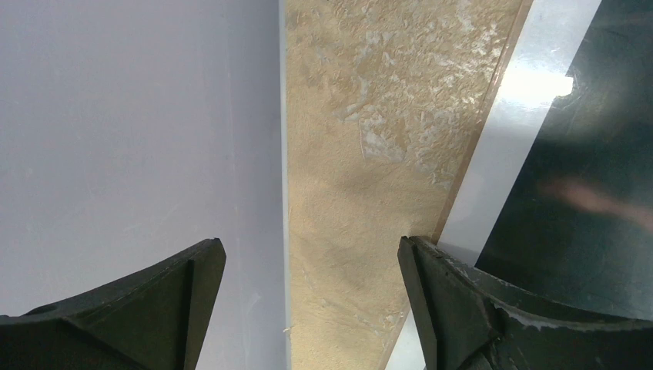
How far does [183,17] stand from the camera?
0.173m

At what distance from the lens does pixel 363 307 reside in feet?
0.592

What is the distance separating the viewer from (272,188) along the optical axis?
242 millimetres

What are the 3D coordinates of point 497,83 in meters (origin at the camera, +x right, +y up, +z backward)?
(0.057, 0.036, -0.113)

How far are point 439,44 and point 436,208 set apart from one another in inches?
2.53

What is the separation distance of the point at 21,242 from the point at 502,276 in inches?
7.91

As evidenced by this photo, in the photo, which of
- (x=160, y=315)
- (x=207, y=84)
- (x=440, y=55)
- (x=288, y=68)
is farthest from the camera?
(x=207, y=84)

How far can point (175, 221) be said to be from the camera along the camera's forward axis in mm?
201

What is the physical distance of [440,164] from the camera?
133 millimetres

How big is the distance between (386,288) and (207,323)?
85 millimetres

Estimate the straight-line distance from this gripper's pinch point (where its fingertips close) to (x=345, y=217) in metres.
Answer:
0.031

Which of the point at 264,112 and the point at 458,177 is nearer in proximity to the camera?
the point at 458,177

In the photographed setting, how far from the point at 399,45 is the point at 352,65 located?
0.024 m

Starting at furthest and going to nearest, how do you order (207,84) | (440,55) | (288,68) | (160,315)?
(207,84) → (288,68) → (440,55) → (160,315)

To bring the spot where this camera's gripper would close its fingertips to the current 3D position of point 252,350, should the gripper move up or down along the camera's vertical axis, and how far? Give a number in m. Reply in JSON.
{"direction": "down", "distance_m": 0.116}

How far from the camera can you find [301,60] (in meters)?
0.167

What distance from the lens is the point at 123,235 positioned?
178 mm

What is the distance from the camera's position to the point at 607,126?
9.7 centimetres

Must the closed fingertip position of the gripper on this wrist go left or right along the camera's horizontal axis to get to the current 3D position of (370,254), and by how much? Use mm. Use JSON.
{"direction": "right", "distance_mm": 28}

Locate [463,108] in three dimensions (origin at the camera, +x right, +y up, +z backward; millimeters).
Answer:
(49, 30, -123)

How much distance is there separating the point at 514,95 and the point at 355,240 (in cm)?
9.8

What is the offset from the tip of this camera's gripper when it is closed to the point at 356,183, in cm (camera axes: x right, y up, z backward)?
(2.0, 2.7, -1.5)

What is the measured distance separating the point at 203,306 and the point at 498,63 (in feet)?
0.448

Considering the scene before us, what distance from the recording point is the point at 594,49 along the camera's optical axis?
0.095 meters

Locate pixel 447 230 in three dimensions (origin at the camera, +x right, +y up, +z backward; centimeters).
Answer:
(4.8, -1.8, -13.8)

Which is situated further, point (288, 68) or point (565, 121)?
point (288, 68)

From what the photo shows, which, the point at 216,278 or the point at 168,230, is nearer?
the point at 216,278
